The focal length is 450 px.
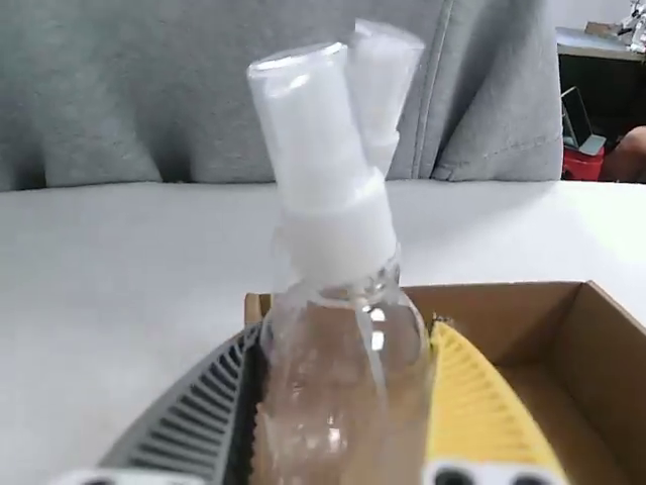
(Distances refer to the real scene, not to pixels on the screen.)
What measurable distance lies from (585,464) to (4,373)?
259 mm

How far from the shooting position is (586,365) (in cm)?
20.6

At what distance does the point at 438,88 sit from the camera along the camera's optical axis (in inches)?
13.45

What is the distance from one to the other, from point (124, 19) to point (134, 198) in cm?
13.3

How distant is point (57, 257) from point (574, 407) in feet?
0.984

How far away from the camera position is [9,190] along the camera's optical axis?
348mm

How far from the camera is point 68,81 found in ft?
0.948

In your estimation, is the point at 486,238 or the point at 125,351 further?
the point at 486,238

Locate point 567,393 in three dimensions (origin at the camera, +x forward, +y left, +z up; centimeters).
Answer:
(21.7, -11.5, -7.1)

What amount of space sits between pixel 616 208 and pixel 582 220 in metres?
0.051

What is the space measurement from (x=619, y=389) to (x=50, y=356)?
25.5 cm

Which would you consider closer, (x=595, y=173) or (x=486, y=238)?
(x=486, y=238)

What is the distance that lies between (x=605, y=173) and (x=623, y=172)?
0.067m

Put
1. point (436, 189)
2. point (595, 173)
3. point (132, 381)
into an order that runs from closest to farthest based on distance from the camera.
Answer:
1. point (132, 381)
2. point (436, 189)
3. point (595, 173)

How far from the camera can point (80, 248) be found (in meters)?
0.295

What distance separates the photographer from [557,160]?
0.413 metres

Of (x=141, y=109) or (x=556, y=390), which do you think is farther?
(x=141, y=109)

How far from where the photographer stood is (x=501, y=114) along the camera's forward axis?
1.199 feet

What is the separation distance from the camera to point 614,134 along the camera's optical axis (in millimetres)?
1594

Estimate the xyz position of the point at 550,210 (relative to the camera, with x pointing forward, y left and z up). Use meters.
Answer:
(0.388, -0.191, 0.028)

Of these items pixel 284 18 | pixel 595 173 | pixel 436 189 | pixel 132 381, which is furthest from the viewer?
pixel 595 173

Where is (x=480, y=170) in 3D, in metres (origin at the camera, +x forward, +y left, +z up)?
(0.405, -0.138, 0.065)

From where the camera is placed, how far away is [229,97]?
31.4cm
